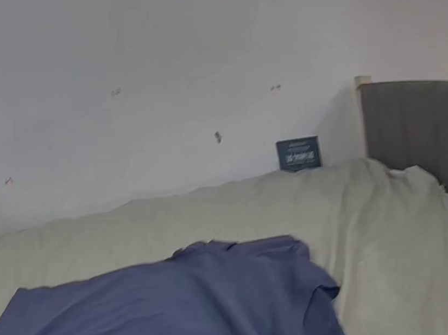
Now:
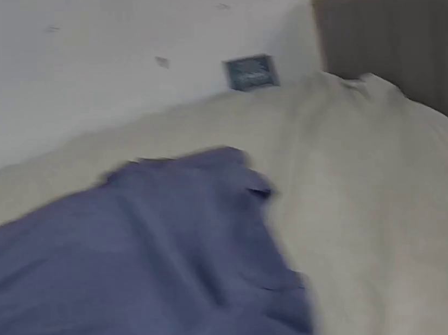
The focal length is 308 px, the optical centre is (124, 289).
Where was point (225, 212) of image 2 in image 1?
[297, 304]
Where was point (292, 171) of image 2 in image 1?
[351, 266]
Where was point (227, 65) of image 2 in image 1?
[278, 145]
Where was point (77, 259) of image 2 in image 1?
[158, 332]
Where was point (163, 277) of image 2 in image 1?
out of view
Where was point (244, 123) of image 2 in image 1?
[301, 210]
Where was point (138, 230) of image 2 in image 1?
[216, 312]
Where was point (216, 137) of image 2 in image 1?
[277, 223]
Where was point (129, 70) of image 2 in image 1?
[188, 142]
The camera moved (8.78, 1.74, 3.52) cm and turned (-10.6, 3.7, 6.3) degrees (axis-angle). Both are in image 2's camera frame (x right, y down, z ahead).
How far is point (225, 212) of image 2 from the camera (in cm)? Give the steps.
Match in image 1: (297, 304)
Lens distortion: too large to triangulate
Depth: about 36.0 cm
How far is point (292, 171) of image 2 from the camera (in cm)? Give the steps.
Match in image 1: (351, 266)
Lens distortion: too large to triangulate
Depth: about 37.5 cm
